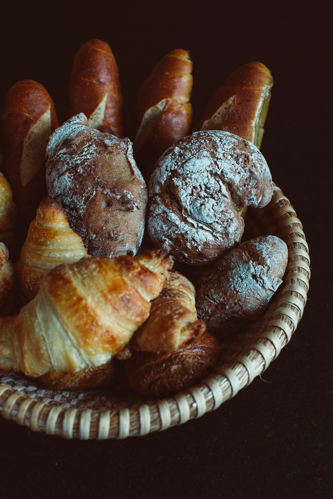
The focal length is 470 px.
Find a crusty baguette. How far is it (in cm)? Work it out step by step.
Position in the image: (162, 109)
Edges: (145, 180), (182, 49)
Apparent size = √((182 - 145)² + (180 - 49)²) = 136 px
Actual size ≈ 11.3 cm
Distance from the camera = focal length · actual size / apparent size = 470 · 11.3 / 136 = 39.1 cm
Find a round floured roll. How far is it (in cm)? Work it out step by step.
Position in the image: (205, 194)
Edges: (167, 250), (242, 139)
Apparent size = √((242 - 167)² + (250 - 139)²) = 134 px
Actual size ≈ 9.6 cm
Distance from the camera = focal length · actual size / apparent size = 470 · 9.6 / 134 = 33.7 cm
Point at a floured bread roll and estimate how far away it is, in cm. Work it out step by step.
Position in the image: (97, 186)
Edges: (67, 120), (129, 254)
Apparent size = √((129 - 67)² + (254 - 120)²) = 148 px
Actual size ≈ 10.5 cm
Distance from the camera = focal length · actual size / apparent size = 470 · 10.5 / 148 = 33.3 cm
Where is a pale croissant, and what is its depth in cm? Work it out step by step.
Position in the image: (47, 247)
Edges: (25, 298), (63, 208)
Apparent size = √((63 - 25)² + (298 - 208)²) = 98 px
Actual size ≈ 6.4 cm
Distance from the camera = focal length · actual size / apparent size = 470 · 6.4 / 98 = 30.7 cm
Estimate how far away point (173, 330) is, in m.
0.258
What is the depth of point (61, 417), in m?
0.265
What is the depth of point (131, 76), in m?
0.537
